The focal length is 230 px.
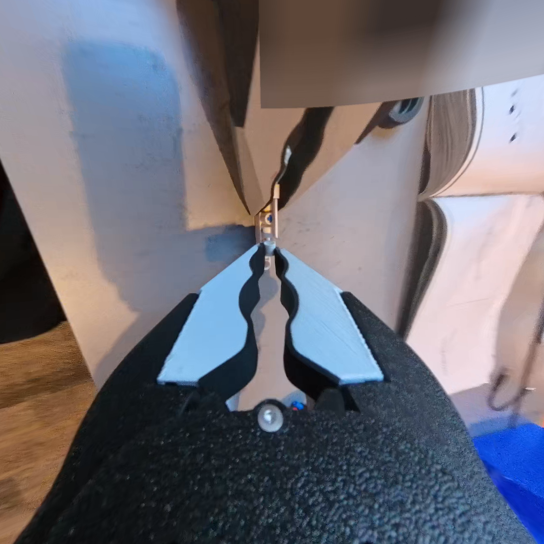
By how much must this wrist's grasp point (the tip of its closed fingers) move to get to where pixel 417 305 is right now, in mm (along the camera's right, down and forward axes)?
(141, 47, 69)

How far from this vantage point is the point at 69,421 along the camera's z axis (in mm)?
788

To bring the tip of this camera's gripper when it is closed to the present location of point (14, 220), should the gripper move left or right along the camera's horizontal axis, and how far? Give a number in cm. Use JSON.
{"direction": "left", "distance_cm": 20.5}

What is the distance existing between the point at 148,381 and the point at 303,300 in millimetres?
58

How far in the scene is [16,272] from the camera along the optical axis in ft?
0.62

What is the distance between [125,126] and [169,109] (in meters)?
0.03

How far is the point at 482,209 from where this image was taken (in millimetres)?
213

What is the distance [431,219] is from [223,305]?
0.747 feet

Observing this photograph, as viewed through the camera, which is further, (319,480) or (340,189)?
(340,189)

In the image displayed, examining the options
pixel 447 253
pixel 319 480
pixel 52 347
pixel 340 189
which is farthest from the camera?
pixel 52 347

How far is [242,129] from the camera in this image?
92 millimetres

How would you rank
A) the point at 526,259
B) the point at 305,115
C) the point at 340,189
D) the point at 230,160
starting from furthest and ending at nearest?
1. the point at 526,259
2. the point at 340,189
3. the point at 230,160
4. the point at 305,115

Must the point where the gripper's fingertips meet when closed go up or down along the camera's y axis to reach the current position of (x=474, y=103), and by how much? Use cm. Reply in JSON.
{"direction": "up", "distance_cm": 10.4}

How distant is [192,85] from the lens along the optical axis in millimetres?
126

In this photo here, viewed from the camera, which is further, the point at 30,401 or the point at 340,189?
the point at 30,401

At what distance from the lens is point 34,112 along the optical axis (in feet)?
0.35

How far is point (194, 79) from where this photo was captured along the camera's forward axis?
125mm

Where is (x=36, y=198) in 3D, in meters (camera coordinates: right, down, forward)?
(-0.117, -0.037, 0.114)

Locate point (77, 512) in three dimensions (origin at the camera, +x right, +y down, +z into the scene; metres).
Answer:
(-0.033, 0.041, 0.039)

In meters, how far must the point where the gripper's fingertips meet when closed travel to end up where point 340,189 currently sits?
0.08

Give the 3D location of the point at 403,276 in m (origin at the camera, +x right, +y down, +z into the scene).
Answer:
(0.131, 0.004, 0.227)

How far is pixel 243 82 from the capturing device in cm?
7.9

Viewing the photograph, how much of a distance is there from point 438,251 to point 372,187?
0.276 feet

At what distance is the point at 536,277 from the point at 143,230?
501mm

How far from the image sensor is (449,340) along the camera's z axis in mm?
283

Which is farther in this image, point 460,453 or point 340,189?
point 340,189

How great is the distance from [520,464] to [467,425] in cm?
7.5
